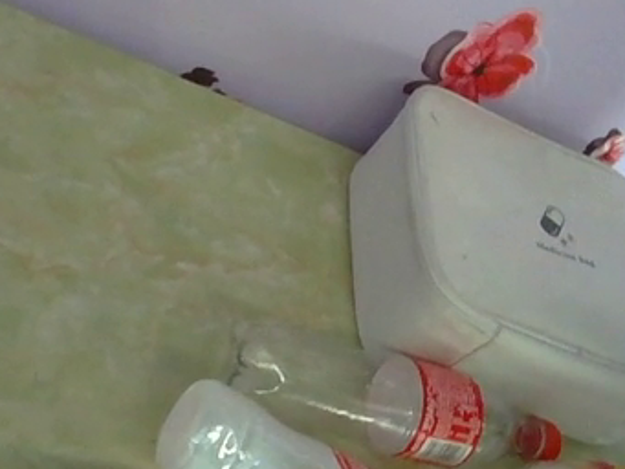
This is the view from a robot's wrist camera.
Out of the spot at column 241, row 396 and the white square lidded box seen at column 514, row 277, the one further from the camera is the white square lidded box seen at column 514, row 277.
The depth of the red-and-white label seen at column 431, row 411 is 44 cm.
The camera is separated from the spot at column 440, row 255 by 47 cm.
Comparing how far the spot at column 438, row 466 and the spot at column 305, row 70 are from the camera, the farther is the spot at column 305, row 70.
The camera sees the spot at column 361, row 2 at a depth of 57 cm.
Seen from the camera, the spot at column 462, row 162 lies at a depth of 55 cm.
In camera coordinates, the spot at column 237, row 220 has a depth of 53 cm.
